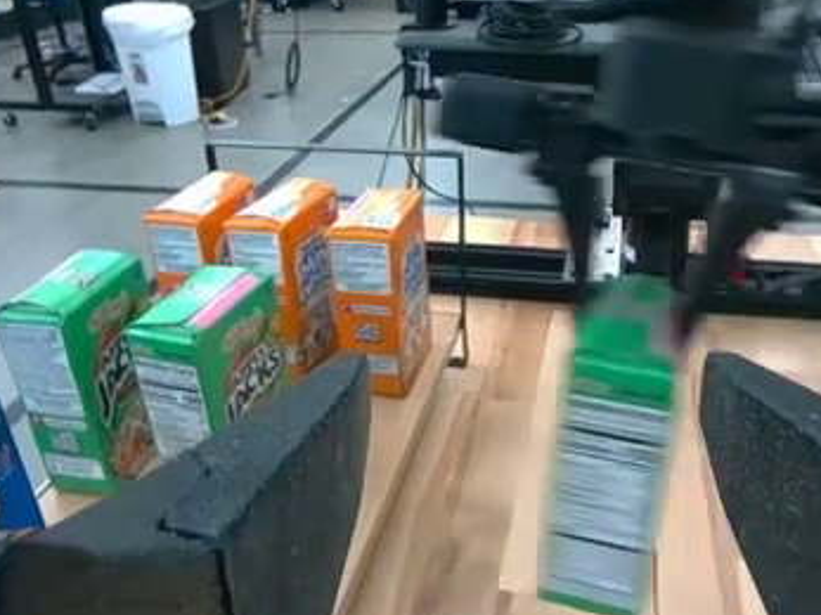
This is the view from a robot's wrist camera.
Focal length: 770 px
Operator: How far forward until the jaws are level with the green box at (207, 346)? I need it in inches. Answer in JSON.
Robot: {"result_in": 9.2}
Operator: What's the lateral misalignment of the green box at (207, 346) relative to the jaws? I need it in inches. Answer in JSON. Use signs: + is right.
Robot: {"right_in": -5.4}
